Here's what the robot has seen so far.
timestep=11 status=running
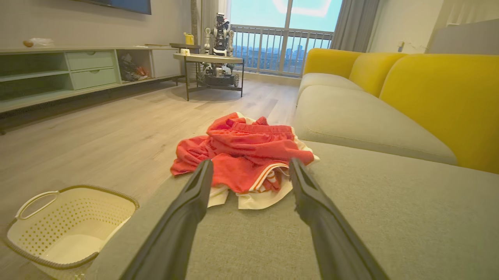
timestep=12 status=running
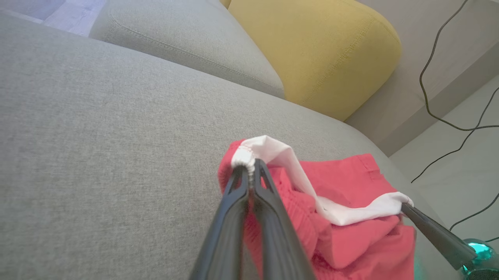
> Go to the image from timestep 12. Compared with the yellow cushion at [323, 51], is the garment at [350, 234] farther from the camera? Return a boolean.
False
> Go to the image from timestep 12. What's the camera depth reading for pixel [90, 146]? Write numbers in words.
Fourteen centimetres
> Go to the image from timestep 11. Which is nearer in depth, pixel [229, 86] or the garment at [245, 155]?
The garment at [245, 155]
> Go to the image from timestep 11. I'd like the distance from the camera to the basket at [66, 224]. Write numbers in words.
Sixty-one centimetres
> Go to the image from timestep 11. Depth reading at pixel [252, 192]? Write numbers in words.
Twenty-nine centimetres
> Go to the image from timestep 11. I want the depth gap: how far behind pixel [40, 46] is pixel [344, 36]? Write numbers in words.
One hundred seventy-nine centimetres
